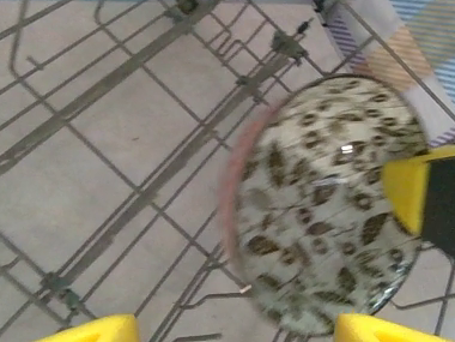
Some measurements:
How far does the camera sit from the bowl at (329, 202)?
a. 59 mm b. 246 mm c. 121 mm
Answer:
b. 246 mm
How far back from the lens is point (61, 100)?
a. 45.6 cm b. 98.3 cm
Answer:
a. 45.6 cm
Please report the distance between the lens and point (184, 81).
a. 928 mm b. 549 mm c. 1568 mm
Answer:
b. 549 mm
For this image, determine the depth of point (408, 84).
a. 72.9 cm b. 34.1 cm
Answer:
a. 72.9 cm
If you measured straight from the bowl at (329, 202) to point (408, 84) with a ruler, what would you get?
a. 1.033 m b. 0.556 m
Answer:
b. 0.556 m
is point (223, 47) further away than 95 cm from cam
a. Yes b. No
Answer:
b. No
